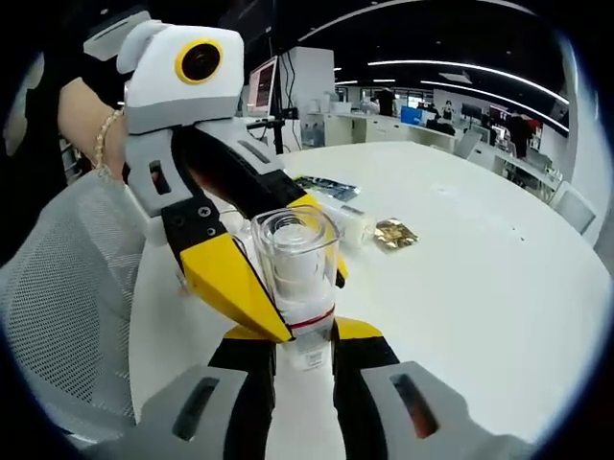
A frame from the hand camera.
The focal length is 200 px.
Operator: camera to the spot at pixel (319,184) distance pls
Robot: 16.2 in
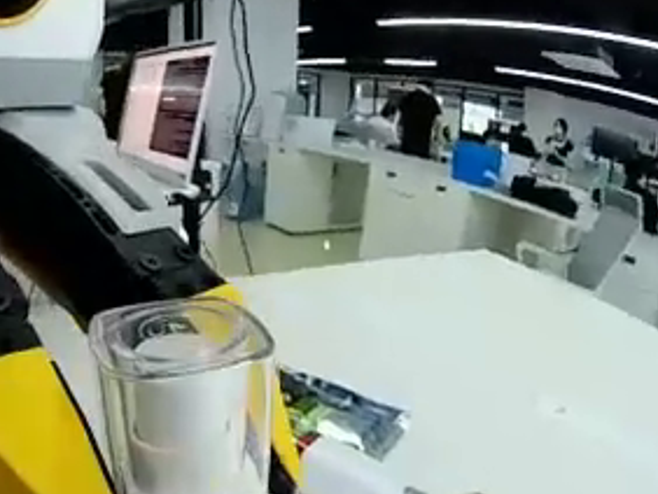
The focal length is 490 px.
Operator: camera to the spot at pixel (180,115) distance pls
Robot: 29.9 in
